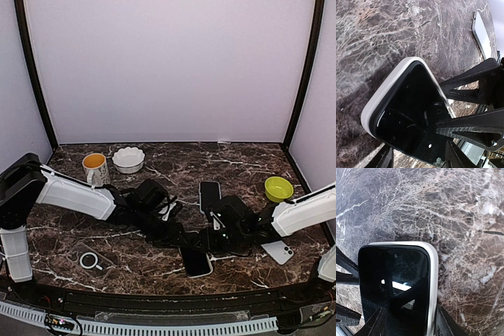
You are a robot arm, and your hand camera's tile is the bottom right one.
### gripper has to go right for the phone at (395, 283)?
Nope.

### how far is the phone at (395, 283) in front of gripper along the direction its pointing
About 0.011 metres along the axis.

